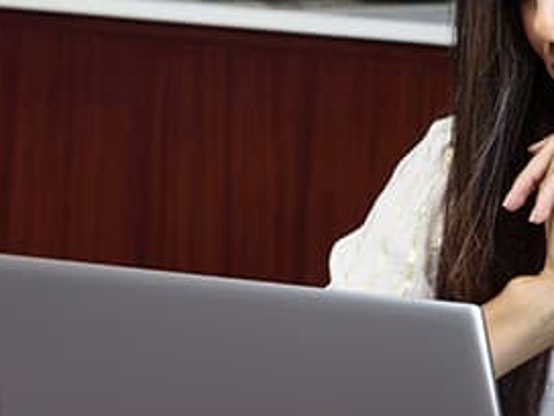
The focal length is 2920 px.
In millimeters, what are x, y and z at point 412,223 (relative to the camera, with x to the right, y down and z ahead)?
(104, 12, 2254)

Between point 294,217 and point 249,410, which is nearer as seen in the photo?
point 249,410

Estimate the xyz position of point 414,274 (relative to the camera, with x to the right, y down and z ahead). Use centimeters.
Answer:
(11, 5, 225)

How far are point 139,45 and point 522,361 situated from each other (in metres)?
1.84

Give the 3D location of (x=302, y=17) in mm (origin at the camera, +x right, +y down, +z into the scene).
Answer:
(32, -240, 3677)

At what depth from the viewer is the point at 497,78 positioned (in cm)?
214

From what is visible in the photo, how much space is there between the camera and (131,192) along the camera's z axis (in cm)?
386

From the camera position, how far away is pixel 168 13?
12.4 feet

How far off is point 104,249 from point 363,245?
1.64 metres

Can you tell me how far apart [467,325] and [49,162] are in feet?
8.07

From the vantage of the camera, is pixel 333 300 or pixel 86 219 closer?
pixel 333 300

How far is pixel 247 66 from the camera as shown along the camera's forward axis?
374 cm

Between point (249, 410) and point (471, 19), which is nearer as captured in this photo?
point (249, 410)

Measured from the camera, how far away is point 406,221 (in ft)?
7.41

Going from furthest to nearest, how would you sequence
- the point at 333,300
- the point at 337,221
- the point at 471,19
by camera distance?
the point at 337,221, the point at 471,19, the point at 333,300

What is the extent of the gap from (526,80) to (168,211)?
172 centimetres

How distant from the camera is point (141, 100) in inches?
151

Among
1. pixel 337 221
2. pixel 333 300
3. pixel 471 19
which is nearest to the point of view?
pixel 333 300

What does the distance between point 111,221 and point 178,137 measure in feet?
0.51

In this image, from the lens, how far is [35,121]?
3.92 metres

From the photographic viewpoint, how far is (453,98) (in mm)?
2194

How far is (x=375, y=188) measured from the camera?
3.68 m

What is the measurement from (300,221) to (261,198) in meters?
0.06
